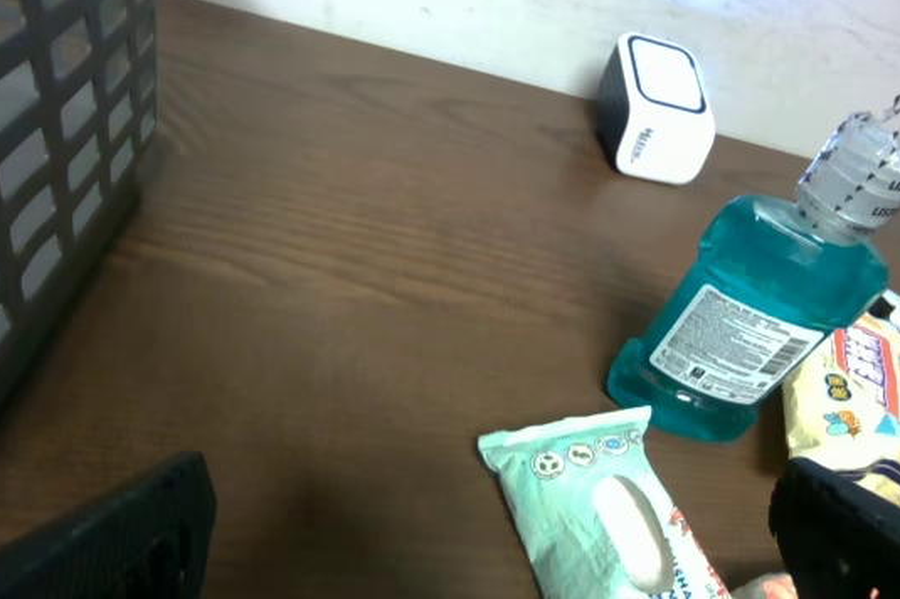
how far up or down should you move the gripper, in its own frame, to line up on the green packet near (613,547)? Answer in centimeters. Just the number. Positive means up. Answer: -10.1
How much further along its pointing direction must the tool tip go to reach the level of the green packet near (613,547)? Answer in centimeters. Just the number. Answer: 7.0
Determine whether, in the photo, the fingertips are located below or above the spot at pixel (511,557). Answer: Above.
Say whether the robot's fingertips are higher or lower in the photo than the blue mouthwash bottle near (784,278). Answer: Lower.
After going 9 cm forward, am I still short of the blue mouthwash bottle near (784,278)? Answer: Yep.
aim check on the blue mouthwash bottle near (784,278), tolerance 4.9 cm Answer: Nope.
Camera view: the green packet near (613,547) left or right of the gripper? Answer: right
